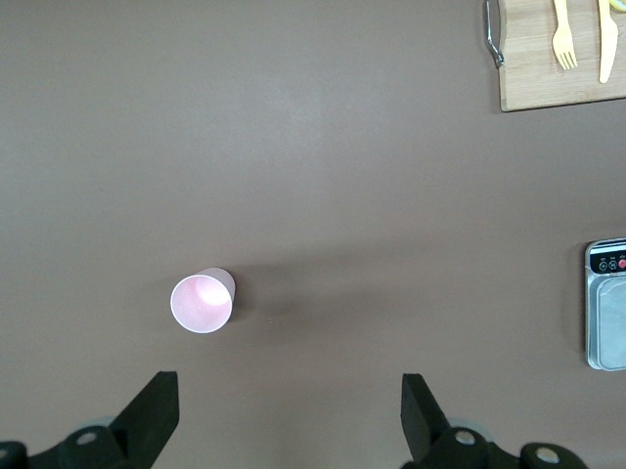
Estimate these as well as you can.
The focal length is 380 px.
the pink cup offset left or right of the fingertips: 153 millimetres to the left.
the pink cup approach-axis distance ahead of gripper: 366 millimetres.
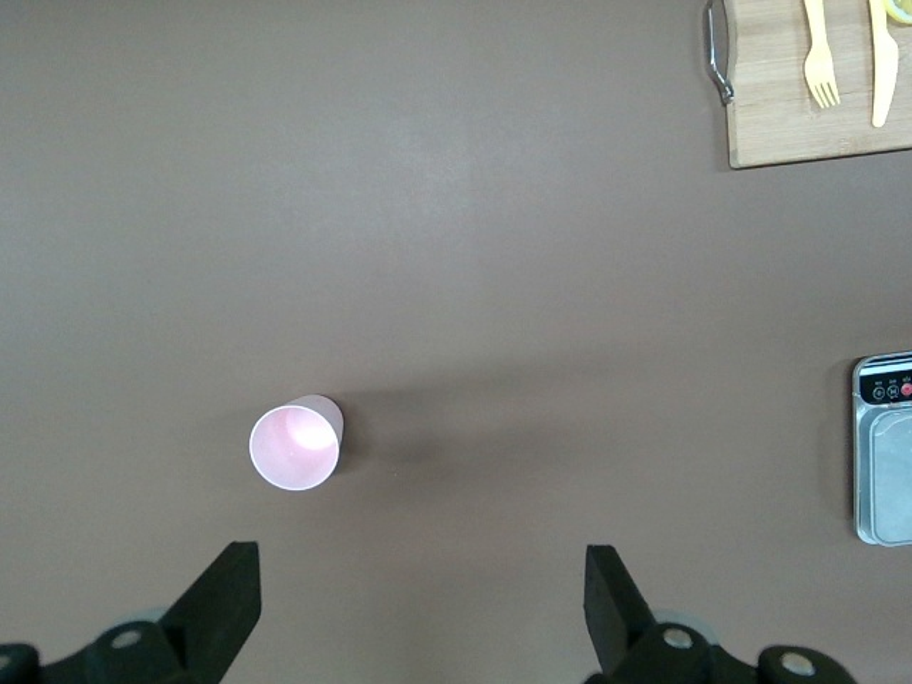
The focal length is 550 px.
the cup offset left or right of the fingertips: 153 millimetres to the left.
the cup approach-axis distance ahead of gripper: 375 millimetres.
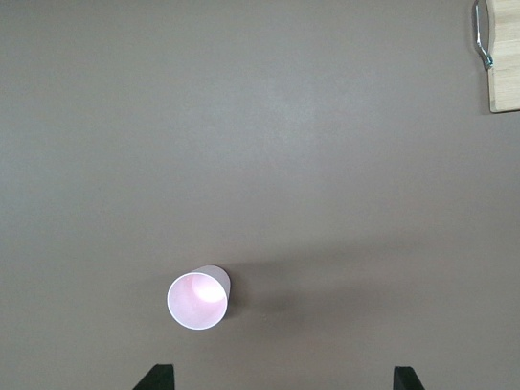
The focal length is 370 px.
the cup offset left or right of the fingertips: 152 millimetres to the left.
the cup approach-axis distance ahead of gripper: 373 millimetres.
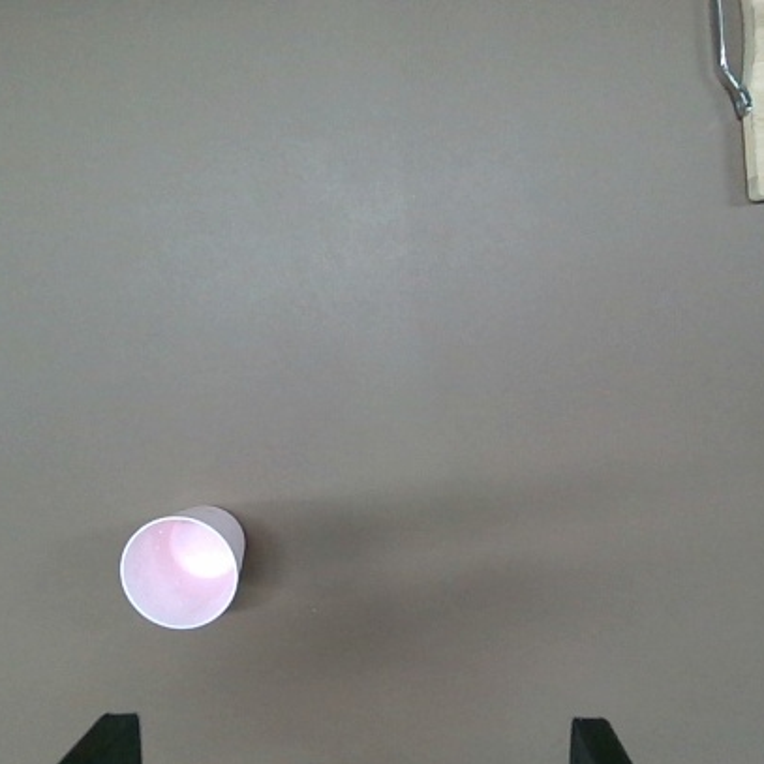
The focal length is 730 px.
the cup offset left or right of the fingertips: 158 millimetres to the left.
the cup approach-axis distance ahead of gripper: 377 millimetres.
